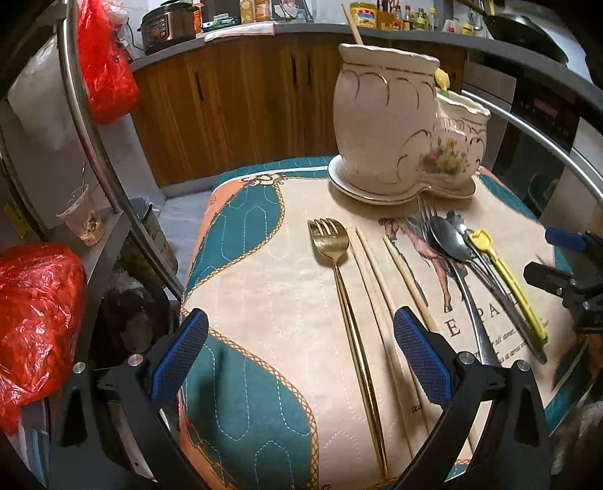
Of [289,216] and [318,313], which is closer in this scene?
[318,313]

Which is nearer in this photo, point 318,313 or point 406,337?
point 406,337

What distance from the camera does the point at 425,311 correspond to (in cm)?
14.4

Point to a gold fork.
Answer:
(338, 286)

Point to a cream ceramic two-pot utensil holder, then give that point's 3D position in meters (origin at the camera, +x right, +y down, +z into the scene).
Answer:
(396, 128), at (0.072, -0.089, 0.146)

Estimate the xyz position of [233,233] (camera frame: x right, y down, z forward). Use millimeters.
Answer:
(-59, -12, 201)

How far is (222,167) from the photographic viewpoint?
3.503 ft

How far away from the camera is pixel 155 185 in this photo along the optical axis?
1.027 meters

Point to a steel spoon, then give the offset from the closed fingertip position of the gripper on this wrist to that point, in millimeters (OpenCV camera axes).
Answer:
(452, 253), offset (135, -30, 42)

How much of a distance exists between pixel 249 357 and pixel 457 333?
0.475 feet

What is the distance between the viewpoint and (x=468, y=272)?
0.163 metres

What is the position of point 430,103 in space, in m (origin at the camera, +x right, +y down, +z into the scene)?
(0.102, -0.112, 0.133)

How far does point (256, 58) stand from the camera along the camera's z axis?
69.7cm

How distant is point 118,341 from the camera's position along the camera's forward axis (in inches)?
18.40

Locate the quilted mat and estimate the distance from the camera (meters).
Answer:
(264, 282), 0.169 meters

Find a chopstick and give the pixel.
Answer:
[352,24]

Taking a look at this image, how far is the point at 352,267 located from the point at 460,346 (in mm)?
104

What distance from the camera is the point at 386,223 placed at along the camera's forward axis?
0.680 ft

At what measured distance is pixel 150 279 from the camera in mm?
568

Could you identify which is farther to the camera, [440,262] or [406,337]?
[440,262]

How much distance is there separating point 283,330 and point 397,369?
7.8 centimetres

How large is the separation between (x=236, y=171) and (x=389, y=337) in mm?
261
